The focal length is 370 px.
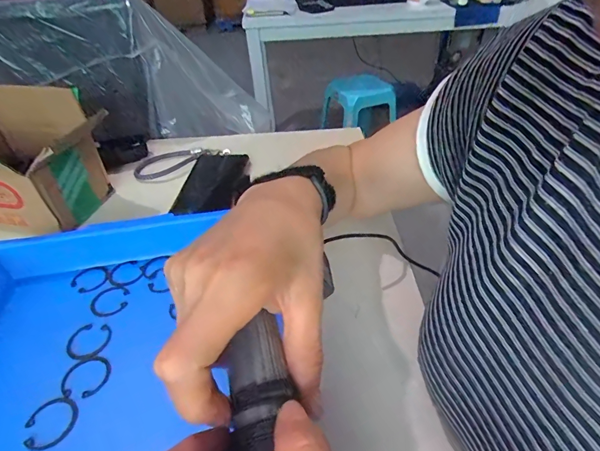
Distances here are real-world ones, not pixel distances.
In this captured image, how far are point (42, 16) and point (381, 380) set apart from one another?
64.8 centimetres

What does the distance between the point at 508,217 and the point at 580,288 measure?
0.062m

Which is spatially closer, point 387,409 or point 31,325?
point 387,409

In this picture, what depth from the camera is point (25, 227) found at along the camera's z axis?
44.7 centimetres

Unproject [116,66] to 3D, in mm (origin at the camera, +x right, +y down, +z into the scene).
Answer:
(-290, -251, 579)

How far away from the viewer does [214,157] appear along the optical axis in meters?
0.559

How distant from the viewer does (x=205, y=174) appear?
52.7 cm

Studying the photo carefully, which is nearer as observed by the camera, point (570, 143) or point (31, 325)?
point (570, 143)

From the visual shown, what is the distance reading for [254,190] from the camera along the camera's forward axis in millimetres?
240

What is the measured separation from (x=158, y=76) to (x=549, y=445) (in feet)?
2.208

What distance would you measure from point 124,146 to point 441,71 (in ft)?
6.482

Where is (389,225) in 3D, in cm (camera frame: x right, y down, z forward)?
(10.4, 0.0, 42.5)

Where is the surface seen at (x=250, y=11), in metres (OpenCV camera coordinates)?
(-0.202, -0.878, 1.506)

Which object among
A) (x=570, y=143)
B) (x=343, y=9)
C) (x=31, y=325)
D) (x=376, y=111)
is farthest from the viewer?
(x=376, y=111)

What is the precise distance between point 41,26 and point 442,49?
2.113 meters

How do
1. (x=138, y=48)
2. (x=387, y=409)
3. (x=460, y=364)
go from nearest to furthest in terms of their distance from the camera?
1. (x=460, y=364)
2. (x=387, y=409)
3. (x=138, y=48)

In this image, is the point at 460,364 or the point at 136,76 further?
the point at 136,76

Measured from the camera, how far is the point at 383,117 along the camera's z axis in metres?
1.771

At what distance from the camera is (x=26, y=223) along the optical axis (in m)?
0.443

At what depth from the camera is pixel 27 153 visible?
513 millimetres

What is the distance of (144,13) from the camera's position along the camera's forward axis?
1.867 ft

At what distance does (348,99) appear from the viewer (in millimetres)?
1624

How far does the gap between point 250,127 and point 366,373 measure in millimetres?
504
